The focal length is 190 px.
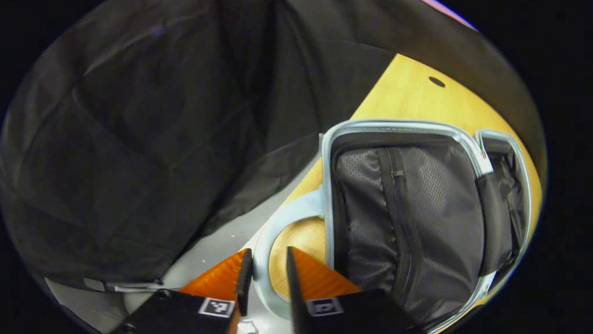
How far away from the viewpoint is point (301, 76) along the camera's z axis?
64.8 cm

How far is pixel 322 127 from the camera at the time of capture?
0.94 meters

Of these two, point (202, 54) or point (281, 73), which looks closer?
point (202, 54)

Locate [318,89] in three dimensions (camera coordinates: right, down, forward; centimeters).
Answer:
(10.1, -37.1, 71.8)

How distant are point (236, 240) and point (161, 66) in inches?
36.69

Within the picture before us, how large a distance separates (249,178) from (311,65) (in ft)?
1.99

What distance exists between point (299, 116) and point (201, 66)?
0.50 meters

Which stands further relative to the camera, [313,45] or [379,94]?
[313,45]

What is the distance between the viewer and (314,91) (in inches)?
28.80

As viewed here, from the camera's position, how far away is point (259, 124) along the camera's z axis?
653mm

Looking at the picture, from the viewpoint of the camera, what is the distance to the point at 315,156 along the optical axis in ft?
3.29

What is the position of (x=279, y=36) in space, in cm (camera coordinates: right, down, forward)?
(-3.4, -49.8, 47.6)

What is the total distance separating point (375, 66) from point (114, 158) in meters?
0.81

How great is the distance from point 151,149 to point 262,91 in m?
0.41

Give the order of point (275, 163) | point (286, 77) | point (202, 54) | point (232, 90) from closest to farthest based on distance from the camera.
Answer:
point (202, 54) → point (232, 90) → point (286, 77) → point (275, 163)

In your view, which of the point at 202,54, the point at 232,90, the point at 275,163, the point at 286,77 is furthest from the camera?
the point at 275,163

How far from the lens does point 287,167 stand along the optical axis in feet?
2.99

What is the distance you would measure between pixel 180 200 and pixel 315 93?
2.316ft

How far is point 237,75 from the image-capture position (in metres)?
0.44

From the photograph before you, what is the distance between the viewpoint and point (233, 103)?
0.49 meters

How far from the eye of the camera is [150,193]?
1.222 feet

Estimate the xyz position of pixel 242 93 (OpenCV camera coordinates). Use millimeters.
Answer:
(-154, -253, 500)

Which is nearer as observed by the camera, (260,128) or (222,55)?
(222,55)
